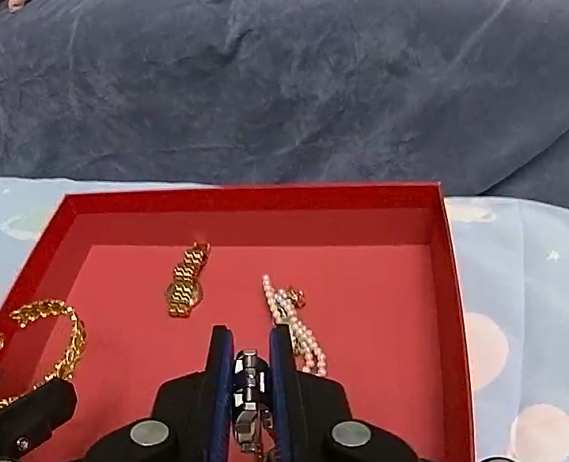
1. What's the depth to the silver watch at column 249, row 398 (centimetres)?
11.1cm.
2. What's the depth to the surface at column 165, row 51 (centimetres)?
77.3cm.
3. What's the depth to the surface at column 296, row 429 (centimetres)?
8.4cm.
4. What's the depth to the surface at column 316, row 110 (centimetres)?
75.5cm.
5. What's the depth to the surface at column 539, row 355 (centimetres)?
22.7cm.
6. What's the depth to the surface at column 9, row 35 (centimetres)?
84.5cm.
